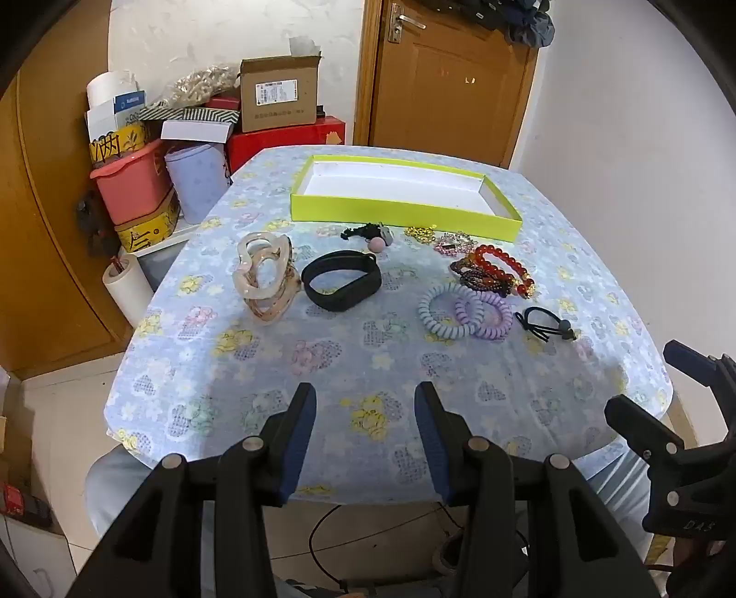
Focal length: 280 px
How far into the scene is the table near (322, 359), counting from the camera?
18.8 centimetres
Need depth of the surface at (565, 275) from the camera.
28.6 centimetres
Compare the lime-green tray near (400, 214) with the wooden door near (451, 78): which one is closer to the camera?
The lime-green tray
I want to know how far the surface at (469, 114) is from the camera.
97.7 centimetres
